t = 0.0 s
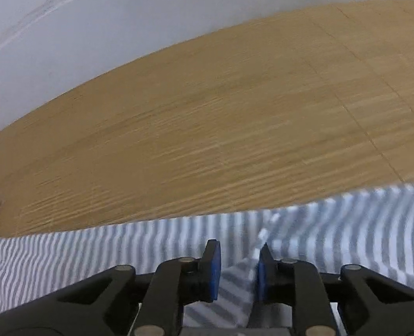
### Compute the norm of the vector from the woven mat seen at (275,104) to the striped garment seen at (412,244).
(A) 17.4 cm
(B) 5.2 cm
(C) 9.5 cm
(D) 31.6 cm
A

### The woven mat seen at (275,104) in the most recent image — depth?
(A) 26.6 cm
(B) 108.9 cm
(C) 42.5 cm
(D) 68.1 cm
A

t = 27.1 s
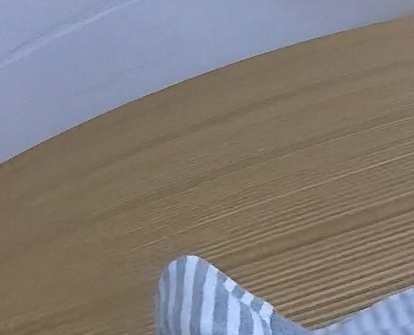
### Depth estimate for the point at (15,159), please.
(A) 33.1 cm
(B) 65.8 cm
B

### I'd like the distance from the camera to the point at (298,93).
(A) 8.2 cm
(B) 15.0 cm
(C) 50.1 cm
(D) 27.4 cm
C

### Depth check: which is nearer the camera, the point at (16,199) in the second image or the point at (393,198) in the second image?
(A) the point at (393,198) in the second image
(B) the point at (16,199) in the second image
A

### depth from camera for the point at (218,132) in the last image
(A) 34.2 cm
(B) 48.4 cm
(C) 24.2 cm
B

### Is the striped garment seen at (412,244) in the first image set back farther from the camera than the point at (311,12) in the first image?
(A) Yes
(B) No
B

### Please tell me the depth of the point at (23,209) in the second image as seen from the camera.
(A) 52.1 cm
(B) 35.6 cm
A

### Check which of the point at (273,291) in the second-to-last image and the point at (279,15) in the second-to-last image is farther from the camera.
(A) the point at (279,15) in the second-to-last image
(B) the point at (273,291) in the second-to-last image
A

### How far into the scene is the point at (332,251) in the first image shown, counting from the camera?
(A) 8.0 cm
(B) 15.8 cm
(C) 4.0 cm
B

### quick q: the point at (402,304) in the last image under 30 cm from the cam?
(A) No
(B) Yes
B

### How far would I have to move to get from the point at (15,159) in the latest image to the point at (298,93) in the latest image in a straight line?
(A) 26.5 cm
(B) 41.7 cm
B

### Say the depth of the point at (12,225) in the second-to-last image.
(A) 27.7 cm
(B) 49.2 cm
A

